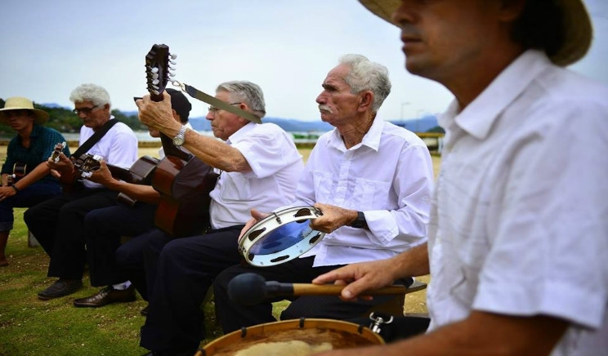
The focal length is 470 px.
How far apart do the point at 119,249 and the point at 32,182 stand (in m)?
2.55

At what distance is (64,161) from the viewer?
5.11 meters

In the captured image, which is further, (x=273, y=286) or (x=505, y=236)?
(x=273, y=286)

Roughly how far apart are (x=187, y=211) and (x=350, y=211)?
1609 millimetres

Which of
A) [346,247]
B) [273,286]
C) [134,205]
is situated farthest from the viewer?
[134,205]

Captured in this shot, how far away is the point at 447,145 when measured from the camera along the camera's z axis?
1438 mm

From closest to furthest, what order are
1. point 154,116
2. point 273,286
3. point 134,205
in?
point 273,286, point 154,116, point 134,205

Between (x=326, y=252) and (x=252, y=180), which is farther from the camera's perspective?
(x=252, y=180)

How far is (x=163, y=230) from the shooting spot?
3.77 meters

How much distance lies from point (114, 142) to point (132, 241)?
1.81 metres

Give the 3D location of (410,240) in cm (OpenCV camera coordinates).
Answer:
(63, 37, 276)

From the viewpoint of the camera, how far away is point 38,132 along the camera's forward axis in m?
6.07

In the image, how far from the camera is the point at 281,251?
8.97 ft

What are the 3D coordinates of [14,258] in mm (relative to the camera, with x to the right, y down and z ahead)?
(-3707, 1030, 6016)

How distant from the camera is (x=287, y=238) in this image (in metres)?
2.74

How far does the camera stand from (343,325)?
1.78 meters

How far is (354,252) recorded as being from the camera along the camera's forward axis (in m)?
2.83

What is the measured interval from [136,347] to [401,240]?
2287 mm

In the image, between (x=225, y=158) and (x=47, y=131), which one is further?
(x=47, y=131)

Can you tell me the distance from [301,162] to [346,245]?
3.90ft

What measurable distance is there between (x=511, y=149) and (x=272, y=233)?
1765mm

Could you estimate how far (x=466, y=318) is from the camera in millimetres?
1051

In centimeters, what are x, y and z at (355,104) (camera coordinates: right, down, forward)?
(33, -47, 304)
